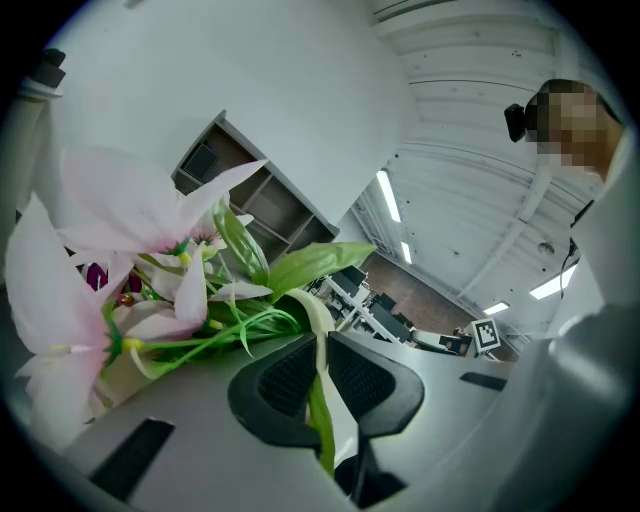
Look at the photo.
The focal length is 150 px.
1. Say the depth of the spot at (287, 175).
~74.8 centimeters
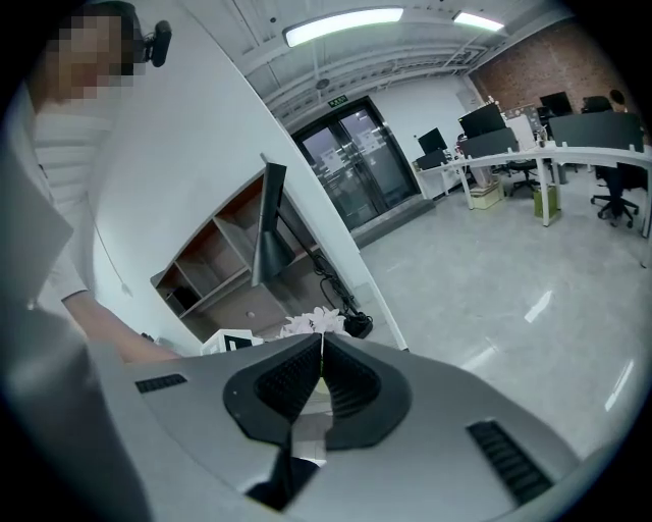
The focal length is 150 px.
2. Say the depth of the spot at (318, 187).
~56.1 centimeters
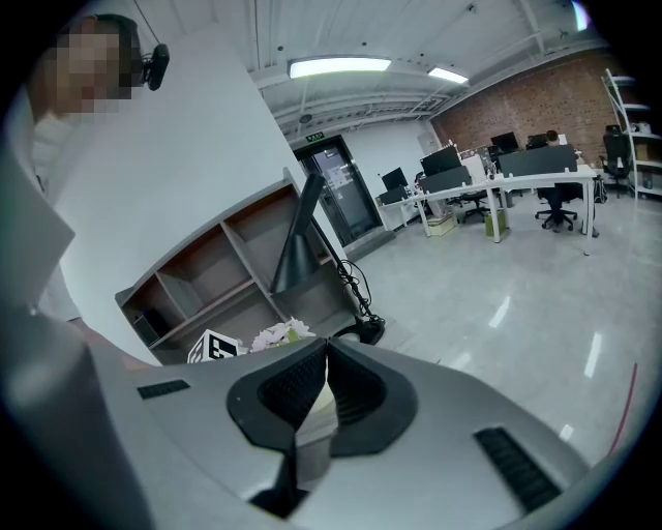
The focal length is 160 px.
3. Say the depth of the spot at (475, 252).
~155.5 centimeters
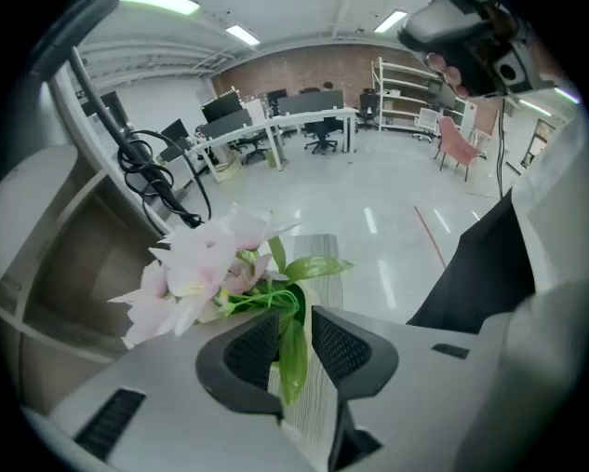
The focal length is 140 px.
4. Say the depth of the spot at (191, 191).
~251.0 centimeters
